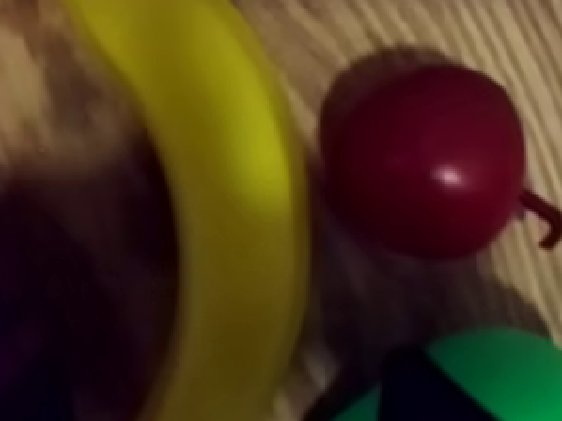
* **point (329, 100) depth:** 19.0 cm
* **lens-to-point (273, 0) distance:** 18.4 cm
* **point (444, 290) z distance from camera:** 20.1 cm
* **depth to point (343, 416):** 18.4 cm
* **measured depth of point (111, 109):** 18.1 cm
